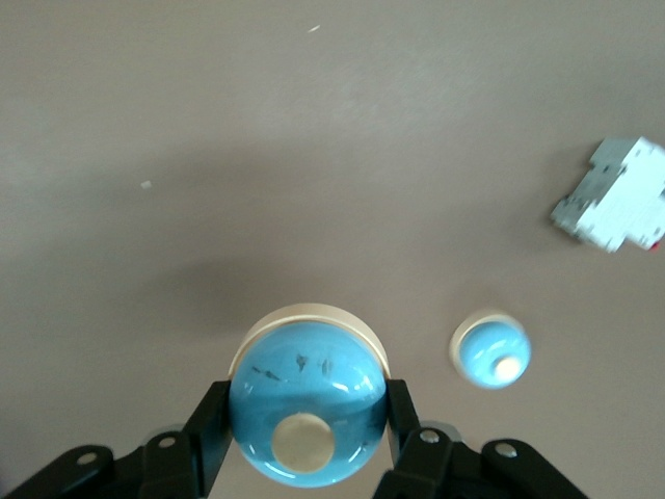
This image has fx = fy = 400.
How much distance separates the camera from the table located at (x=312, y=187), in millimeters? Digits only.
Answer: 312
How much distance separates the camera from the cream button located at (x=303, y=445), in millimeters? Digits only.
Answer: 124
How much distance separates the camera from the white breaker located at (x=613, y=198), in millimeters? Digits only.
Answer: 297
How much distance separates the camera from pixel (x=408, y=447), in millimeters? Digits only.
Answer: 109
